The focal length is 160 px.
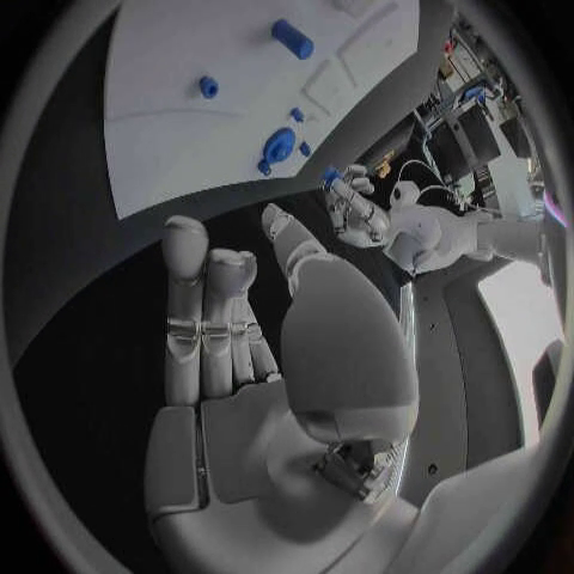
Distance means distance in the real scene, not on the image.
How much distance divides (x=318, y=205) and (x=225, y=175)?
1.242m

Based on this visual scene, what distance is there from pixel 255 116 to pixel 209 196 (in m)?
0.138

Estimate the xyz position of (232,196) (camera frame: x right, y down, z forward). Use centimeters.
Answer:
(-10.2, -14.7, 30.0)

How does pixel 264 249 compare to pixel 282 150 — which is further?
pixel 264 249

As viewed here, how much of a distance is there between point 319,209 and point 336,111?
3.682 ft

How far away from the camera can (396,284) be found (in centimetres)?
213.6

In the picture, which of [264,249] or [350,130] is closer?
[350,130]

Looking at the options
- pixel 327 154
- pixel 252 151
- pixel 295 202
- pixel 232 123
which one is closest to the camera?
pixel 232 123

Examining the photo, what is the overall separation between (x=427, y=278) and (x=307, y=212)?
2.168 m

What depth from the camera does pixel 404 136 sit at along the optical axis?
2.888ft

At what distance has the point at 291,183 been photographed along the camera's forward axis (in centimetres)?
43.4

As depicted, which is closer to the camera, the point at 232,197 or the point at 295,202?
the point at 232,197

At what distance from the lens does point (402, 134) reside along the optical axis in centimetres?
84.7

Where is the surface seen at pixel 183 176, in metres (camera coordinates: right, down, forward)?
(-0.126, -0.113, 0.165)

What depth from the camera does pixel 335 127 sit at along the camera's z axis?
0.932 feet

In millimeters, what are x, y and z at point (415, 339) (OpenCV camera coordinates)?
(1583, 502, 1491)

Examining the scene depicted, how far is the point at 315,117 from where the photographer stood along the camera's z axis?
22.0cm

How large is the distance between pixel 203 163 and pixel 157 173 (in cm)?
6.3

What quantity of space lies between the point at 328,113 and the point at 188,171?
0.251m

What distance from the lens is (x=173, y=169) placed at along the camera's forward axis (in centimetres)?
14.4

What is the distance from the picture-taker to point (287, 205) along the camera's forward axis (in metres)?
1.033

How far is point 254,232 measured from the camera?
803mm

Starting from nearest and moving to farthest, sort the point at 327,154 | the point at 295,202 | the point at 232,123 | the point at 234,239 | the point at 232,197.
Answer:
1. the point at 232,123
2. the point at 232,197
3. the point at 327,154
4. the point at 234,239
5. the point at 295,202
